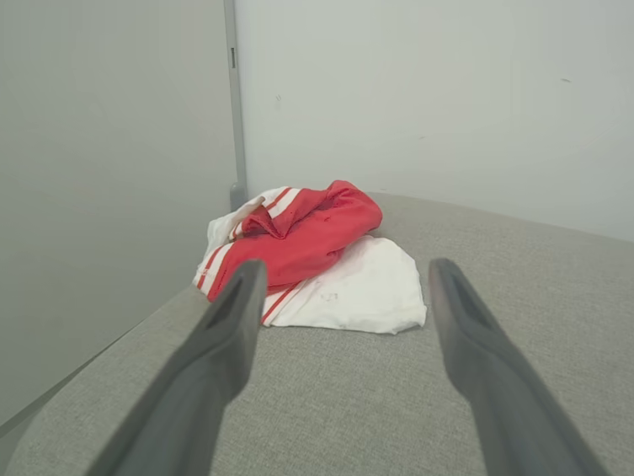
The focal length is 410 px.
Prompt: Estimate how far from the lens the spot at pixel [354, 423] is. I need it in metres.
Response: 0.251 metres.

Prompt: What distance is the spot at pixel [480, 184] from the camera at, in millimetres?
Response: 699 millimetres.

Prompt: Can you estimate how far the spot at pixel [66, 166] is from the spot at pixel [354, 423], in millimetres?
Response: 564 millimetres.

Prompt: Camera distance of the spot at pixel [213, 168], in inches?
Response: 34.3 inches.

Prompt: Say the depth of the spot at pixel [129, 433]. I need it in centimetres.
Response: 6.4 centimetres.

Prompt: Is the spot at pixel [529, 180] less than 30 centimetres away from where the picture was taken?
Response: No.

